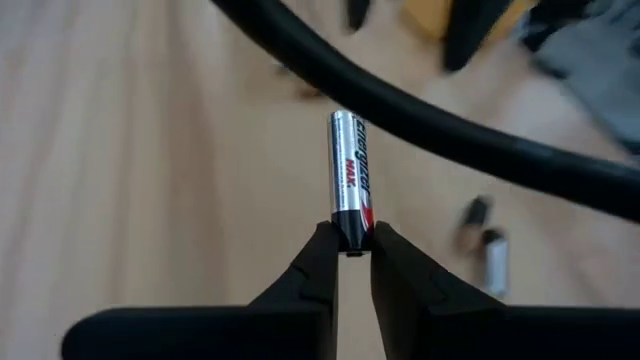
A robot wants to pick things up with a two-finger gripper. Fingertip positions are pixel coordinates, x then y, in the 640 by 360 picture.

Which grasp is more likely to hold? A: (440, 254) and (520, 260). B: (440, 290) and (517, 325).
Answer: A

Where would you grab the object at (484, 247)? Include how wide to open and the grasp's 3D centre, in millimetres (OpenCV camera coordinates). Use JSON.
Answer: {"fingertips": [[444, 228], [510, 256]], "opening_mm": 50, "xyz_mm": [106, 41, 219]}

